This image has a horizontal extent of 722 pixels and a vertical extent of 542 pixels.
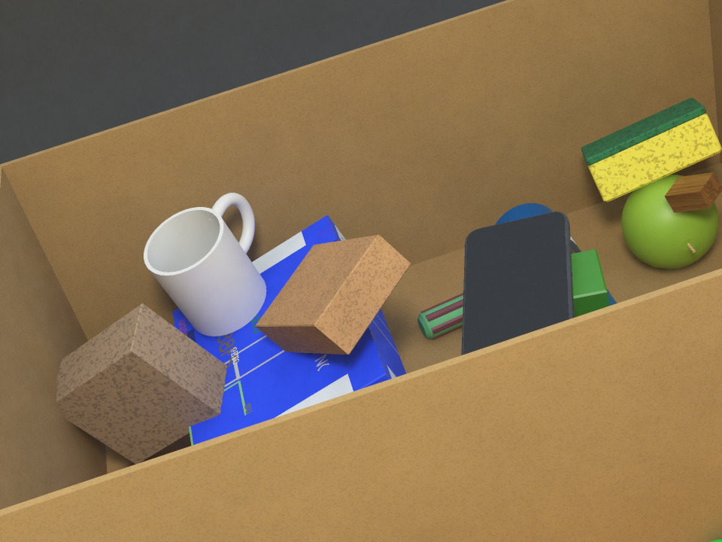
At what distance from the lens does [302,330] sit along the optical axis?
2.641 feet

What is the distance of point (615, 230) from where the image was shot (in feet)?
3.413

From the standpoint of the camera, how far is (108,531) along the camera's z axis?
63.7 centimetres

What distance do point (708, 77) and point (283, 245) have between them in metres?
0.397

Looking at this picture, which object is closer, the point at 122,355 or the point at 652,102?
the point at 122,355

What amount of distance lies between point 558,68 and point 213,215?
0.316 metres

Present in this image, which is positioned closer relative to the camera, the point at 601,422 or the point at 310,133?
the point at 601,422

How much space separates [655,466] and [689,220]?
29.2cm

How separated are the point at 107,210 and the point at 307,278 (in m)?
0.218

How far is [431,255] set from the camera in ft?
3.513

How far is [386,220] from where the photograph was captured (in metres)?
1.040

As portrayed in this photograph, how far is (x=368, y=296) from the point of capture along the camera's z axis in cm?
79.7

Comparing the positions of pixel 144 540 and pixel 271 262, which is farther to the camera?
pixel 271 262

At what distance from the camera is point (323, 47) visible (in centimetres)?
135.9

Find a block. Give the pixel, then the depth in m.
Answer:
(693,192), 0.898 m

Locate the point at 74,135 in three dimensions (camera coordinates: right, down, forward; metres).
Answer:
(-0.346, -0.164, 1.428)

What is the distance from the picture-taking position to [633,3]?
0.975 m

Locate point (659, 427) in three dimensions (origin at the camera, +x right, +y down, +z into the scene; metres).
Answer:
(0.172, 0.090, 0.682)
